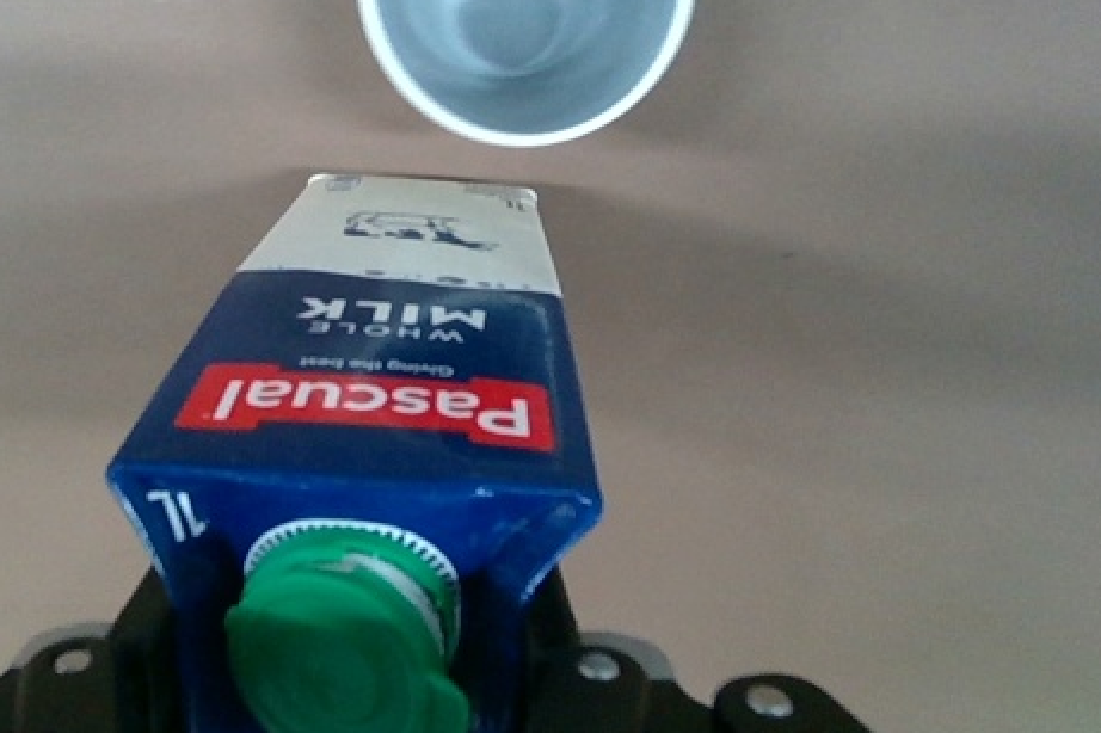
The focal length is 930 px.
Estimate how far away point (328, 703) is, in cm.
11.9
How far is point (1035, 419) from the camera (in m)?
0.359
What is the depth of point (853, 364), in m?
0.356
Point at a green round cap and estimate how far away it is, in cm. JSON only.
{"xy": [345, 624], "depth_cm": 11.5}
